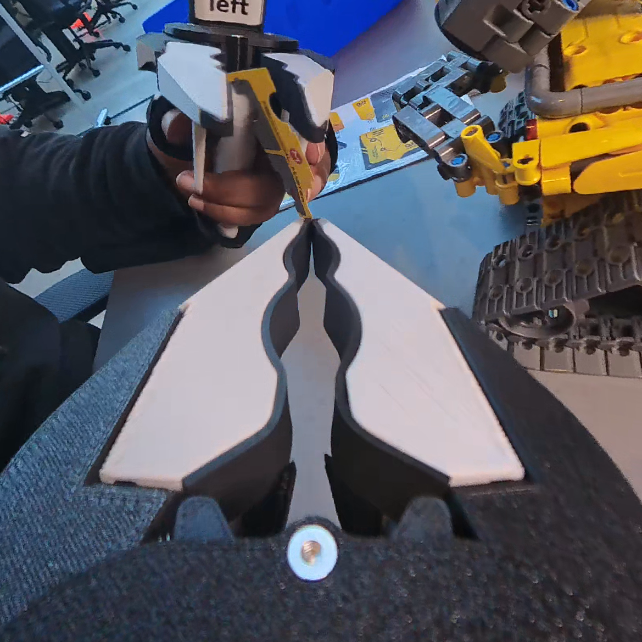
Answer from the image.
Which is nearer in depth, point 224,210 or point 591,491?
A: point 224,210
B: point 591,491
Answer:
B
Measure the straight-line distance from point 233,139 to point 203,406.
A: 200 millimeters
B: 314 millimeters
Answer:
A
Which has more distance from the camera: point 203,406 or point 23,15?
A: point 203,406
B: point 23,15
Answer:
B
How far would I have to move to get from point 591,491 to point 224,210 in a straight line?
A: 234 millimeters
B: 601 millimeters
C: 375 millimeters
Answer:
A
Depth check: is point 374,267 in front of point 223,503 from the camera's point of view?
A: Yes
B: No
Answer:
B
